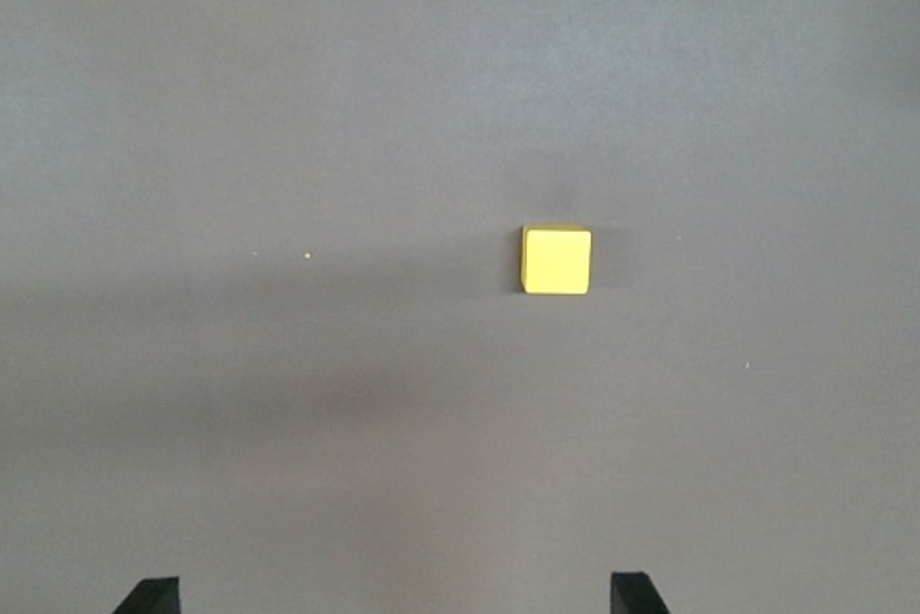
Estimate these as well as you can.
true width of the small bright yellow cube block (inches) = 2.1
